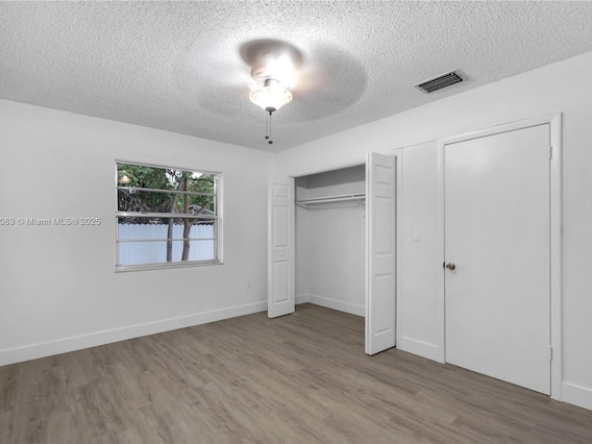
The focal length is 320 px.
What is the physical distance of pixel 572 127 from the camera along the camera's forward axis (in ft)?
8.09

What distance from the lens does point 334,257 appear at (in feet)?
17.7

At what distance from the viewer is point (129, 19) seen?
206 cm

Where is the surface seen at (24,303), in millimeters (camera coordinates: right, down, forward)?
(-2805, 845, 3353)

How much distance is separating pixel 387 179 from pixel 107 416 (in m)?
3.30

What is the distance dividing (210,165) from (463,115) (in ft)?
11.0

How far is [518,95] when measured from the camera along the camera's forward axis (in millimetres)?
2745

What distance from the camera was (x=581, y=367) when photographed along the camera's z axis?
2.40 meters

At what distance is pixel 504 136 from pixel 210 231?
3.88 meters

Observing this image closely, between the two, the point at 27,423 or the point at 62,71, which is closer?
the point at 27,423

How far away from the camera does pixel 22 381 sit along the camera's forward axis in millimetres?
2859

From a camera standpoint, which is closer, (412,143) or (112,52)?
(112,52)

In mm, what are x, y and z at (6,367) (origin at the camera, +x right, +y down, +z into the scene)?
(-2817, 1416, 3163)

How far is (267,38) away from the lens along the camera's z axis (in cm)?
221

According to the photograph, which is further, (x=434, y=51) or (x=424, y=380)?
(x=424, y=380)

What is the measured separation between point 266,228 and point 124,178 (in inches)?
87.1

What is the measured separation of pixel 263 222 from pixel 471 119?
3.35 metres

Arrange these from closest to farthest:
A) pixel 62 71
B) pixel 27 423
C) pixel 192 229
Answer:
pixel 27 423 → pixel 62 71 → pixel 192 229

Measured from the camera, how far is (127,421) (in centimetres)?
228

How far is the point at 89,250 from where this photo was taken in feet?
12.3

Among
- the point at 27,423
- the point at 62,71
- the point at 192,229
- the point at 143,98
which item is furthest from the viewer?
the point at 192,229

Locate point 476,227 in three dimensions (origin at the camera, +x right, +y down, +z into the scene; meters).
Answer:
(1.70, 0.05, 3.00)

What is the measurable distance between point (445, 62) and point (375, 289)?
223 cm
